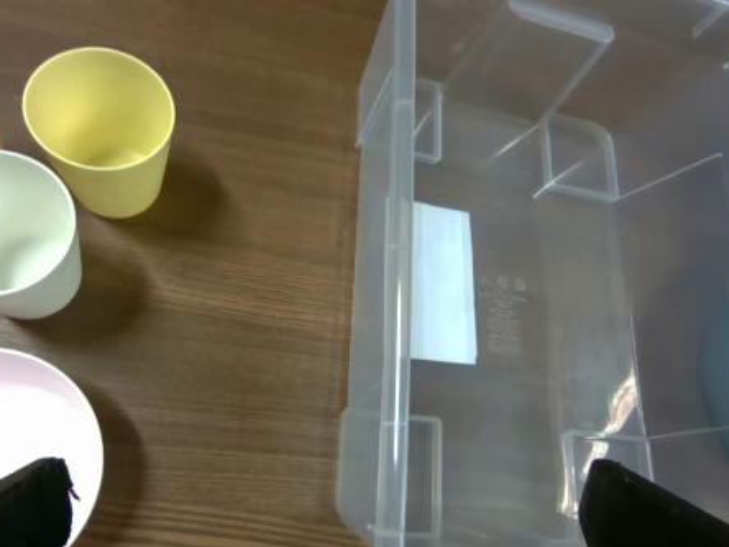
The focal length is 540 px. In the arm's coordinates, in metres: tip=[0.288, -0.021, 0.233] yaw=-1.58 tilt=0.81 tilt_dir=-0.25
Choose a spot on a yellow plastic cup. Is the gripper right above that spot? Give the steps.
Yellow plastic cup: pixel (96, 99)
Spot straight below the gripper: (226, 478)
Offset right in the image ≈ -0.096 m
Offset up in the image ≈ 0.217 m
Image right, in the arm's axes = (cos(yaw), sin(yaw)) = (cos(-1.58), sin(-1.58)) = (-0.009, -1.000)
Image up, in the arm's axes = (-sin(yaw), cos(yaw)) = (1.000, -0.009)
Move = offset right · image right + offset up · image up = -0.096 · (-0.009, -1.000) + 0.217 · (1.000, -0.009) = (0.218, 0.094) m
Target = tip + move = (0.288, -0.021) + (0.218, 0.094) = (0.506, 0.073) m
Length of the move = √(0.218² + 0.094²) = 0.237 m
Lined up (within 0.02 m)? 0.237 ≥ 0.02, so no
